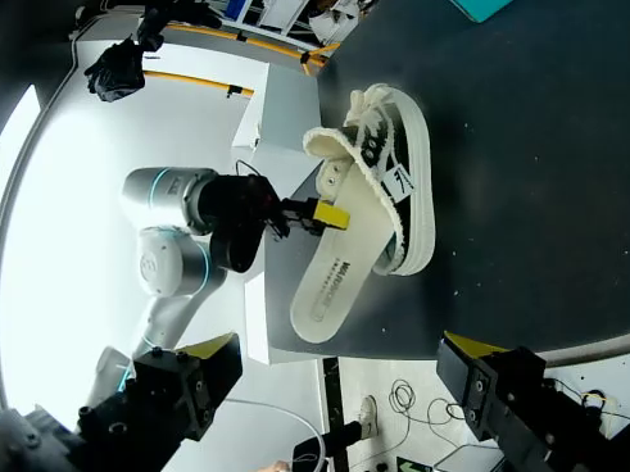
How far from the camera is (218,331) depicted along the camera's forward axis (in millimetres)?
1460

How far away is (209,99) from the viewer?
1810 mm

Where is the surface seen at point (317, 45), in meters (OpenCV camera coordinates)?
(-0.023, -1.787, 2.083)

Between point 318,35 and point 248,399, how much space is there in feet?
9.80

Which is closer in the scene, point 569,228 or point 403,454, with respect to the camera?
point 569,228

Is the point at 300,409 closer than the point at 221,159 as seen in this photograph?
Yes

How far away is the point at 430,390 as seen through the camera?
101.1cm

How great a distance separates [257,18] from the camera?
1.78 m

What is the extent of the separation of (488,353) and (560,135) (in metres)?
0.22

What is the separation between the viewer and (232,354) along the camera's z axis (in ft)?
0.35

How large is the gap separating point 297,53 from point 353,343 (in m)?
2.18

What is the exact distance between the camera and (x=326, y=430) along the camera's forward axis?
150.7cm

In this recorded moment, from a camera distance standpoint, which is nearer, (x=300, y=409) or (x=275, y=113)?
(x=275, y=113)

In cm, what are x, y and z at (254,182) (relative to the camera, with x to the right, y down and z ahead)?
(-7.0, -6.1, 30.3)

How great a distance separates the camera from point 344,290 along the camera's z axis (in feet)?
0.89

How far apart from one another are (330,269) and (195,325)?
55.51 inches

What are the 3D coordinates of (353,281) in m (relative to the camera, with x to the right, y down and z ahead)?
(0.039, 0.046, 0.271)

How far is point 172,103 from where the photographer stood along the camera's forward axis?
5.476 ft

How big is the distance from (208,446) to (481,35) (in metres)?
2.00

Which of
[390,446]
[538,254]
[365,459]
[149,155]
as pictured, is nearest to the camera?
[538,254]

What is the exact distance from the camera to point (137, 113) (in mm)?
1533

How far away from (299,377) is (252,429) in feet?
1.58

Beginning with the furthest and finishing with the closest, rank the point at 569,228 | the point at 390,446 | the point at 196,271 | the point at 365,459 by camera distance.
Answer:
the point at 365,459 > the point at 390,446 > the point at 196,271 > the point at 569,228
